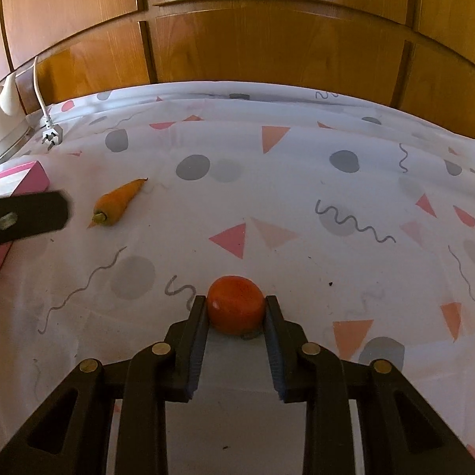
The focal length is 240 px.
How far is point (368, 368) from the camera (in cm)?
6.6
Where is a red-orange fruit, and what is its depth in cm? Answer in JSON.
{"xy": [236, 304], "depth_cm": 10.6}
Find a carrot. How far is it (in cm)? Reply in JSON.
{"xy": [118, 202], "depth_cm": 16.6}
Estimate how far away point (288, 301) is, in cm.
12.9
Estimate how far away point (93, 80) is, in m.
0.314
